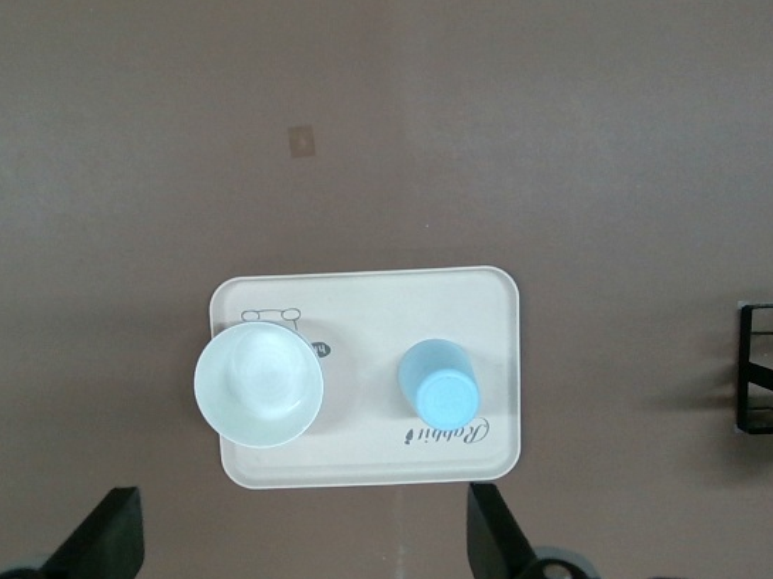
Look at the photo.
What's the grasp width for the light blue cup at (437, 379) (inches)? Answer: 2.4in
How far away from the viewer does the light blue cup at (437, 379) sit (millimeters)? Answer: 473mm
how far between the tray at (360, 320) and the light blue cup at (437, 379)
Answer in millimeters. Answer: 112mm
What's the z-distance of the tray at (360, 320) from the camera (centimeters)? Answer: 55.3cm
